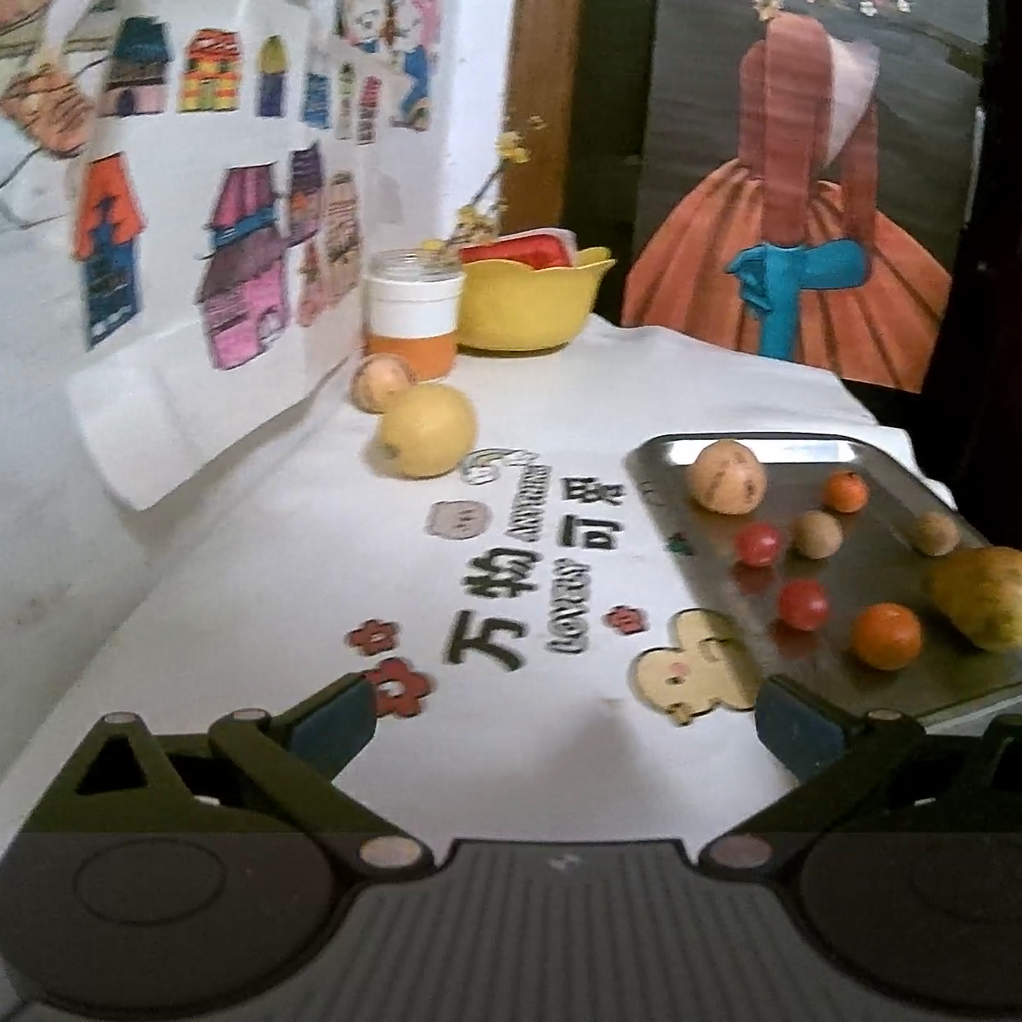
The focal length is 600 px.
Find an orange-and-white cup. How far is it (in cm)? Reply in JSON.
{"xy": [410, 320], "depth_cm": 44.3}
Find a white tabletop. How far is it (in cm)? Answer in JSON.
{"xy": [255, 588], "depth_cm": 24.7}
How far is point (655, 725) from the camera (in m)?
0.210
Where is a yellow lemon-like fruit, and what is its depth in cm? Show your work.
Pixel: (425, 431)
Opposite edges: (376, 431), (477, 431)
Size in the image = 477 - 376 = 101 px
True size: about 5.9 cm
Depth = focal length * true size / size in the image = 600 * 5.9 / 101 = 35.0 cm
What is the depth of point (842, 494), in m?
0.346
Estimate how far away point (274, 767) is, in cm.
7.5
